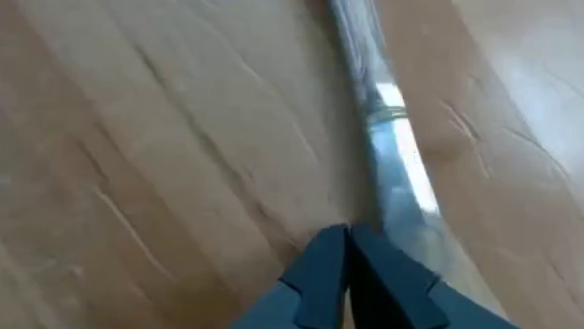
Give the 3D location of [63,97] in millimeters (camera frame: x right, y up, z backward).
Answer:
(-48, 14, -93)

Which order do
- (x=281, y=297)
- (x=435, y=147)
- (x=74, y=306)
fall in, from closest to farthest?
(x=281, y=297) < (x=74, y=306) < (x=435, y=147)

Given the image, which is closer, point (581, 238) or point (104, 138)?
point (104, 138)

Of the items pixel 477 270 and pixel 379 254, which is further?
pixel 477 270

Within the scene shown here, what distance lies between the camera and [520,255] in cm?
11.8

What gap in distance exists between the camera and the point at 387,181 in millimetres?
106

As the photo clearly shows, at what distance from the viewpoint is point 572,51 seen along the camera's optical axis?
134mm

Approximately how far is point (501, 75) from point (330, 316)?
0.095 m

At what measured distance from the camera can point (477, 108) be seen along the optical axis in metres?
0.119

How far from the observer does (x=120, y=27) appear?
98 millimetres

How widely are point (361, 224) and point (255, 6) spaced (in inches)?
2.34

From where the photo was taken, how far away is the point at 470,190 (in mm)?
115

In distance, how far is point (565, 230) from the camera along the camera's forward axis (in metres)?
0.124

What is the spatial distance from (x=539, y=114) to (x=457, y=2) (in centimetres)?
4.1

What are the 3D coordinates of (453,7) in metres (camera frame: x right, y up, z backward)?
(0.045, 0.044, -0.121)

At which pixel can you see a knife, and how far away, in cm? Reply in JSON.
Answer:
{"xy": [376, 102], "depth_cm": 10.9}

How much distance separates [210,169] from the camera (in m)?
0.099
